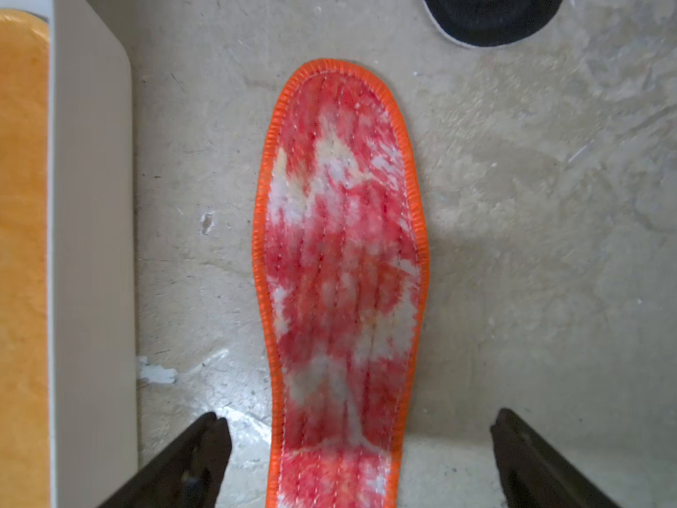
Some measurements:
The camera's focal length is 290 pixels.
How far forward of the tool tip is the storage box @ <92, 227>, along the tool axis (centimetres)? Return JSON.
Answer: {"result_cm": 3.9}
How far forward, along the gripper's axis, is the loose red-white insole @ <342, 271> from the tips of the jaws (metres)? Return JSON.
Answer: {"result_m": 0.046}
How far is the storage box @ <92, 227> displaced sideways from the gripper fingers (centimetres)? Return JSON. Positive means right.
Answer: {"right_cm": -9.9}
